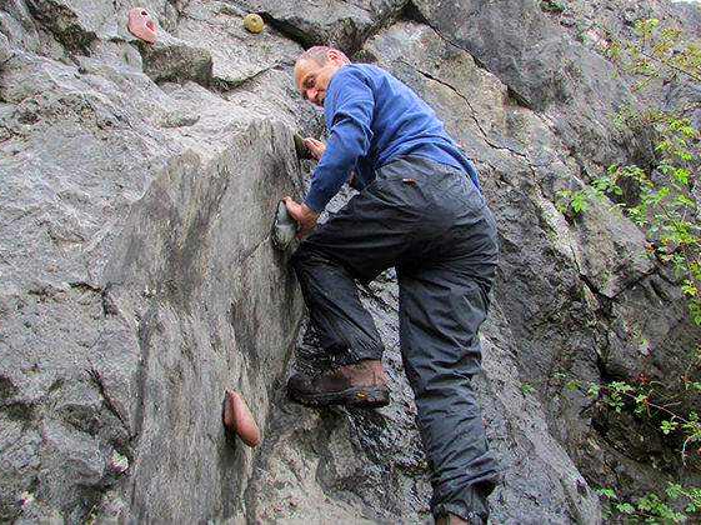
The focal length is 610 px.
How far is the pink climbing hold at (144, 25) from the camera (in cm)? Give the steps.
Opposite edges: (142, 7), (142, 41)
Actual size ≈ 15.2 cm
Size in pixels = 41 - 7 = 34 px
Depth = focal length × actual size / size in pixels = 610 × 15.2 / 34 = 272.7 cm
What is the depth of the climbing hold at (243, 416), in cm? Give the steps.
Opposite edges: (227, 390), (256, 446)
Actual size ≈ 20.0 cm
Size in pixels = √((256 - 227)² + (446 - 390)²) = 63 px
Depth = focal length × actual size / size in pixels = 610 × 20.0 / 63 = 193.7 cm
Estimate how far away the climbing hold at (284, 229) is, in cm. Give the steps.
Opposite edges: (285, 203), (275, 247)
Actual size ≈ 19.2 cm
Size in pixels = √((285 - 275)² + (247 - 203)²) = 45 px
Depth = focal length × actual size / size in pixels = 610 × 19.2 / 45 = 260.3 cm
